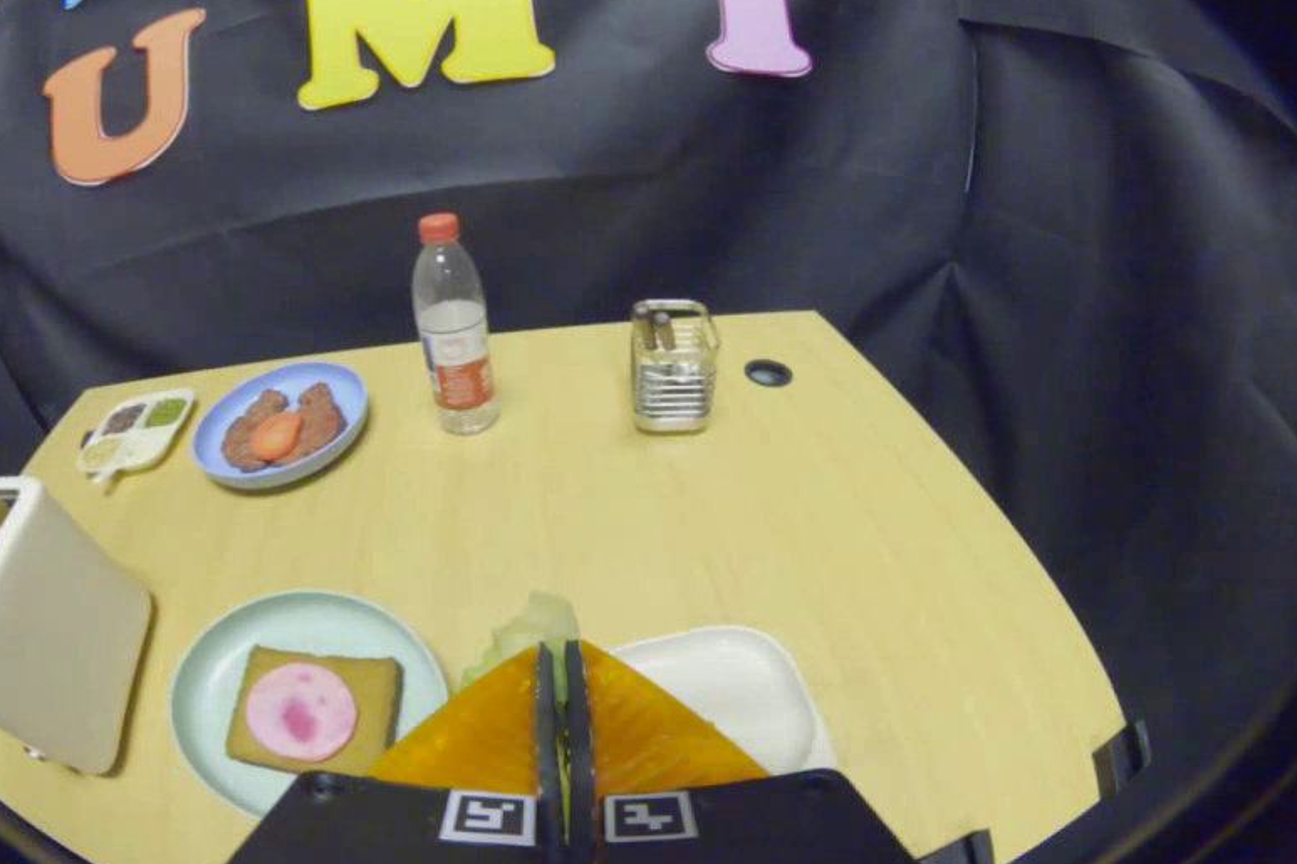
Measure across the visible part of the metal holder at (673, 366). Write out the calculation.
Actual size ≈ 7.7 cm
Edges: (631, 366), (715, 366)
Size in the image = 715 - 631 = 84 px
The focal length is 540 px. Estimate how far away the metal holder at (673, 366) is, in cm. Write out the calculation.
Depth = focal length · actual size / size in the image = 540 · 7.7 / 84 = 49.5 cm
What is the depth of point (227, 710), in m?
0.247
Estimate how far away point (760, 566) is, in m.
0.363
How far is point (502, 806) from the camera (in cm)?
6.1
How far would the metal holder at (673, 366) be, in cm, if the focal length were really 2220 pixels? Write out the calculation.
Depth = focal length · actual size / size in the image = 2220 · 7.7 / 84 = 203.5 cm
